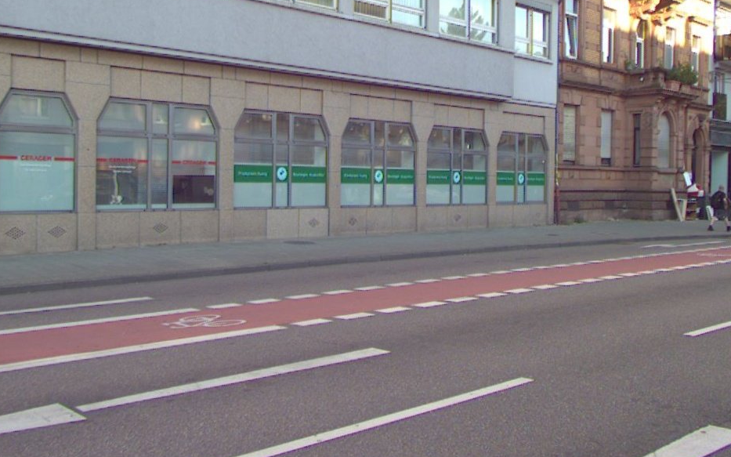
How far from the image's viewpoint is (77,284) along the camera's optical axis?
11982 mm

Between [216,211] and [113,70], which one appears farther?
[216,211]

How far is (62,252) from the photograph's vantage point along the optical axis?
1454 centimetres

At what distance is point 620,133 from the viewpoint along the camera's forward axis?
30595 mm

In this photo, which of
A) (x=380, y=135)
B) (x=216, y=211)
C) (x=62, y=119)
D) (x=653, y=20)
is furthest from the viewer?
(x=653, y=20)

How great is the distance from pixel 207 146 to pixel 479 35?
1015 centimetres

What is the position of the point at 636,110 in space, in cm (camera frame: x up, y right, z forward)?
(448, 1056, 3092)

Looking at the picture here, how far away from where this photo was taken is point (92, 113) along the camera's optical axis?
1530 cm

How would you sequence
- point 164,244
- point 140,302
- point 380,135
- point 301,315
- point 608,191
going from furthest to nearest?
point 608,191 → point 380,135 → point 164,244 → point 140,302 → point 301,315

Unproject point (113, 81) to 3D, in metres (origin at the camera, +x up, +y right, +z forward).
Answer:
(2.91, -5.21, 15.61)

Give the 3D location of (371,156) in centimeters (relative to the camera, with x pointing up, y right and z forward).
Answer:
(187, 16, 2103)

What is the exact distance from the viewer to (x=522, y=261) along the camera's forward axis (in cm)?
1620

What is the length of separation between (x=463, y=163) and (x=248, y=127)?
7784mm

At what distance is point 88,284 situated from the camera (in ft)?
39.6

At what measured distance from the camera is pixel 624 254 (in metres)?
18.0

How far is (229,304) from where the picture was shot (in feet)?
32.6

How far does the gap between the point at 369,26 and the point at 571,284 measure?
33.7 ft

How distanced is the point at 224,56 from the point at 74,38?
3.49 metres

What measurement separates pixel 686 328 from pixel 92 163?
11407 millimetres

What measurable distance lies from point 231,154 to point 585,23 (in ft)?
53.8

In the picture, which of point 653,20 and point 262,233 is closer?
point 262,233

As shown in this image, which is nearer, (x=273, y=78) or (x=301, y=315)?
(x=301, y=315)

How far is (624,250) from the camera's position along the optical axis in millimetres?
19292
